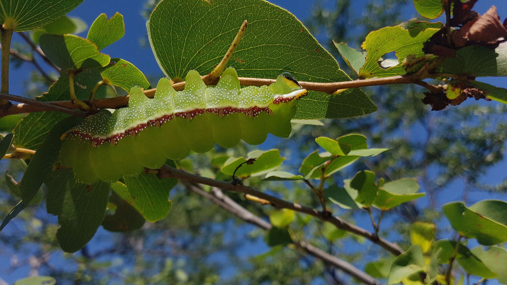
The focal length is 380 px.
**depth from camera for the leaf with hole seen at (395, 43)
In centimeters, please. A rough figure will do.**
12

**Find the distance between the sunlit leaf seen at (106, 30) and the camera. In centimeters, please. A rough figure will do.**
12

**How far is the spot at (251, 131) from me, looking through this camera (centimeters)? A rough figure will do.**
10

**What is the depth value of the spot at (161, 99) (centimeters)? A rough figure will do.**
10

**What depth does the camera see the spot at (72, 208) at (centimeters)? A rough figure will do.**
13

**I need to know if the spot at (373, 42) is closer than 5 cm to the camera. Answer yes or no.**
No

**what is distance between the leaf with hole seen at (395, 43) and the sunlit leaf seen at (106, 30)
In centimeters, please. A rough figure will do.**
9

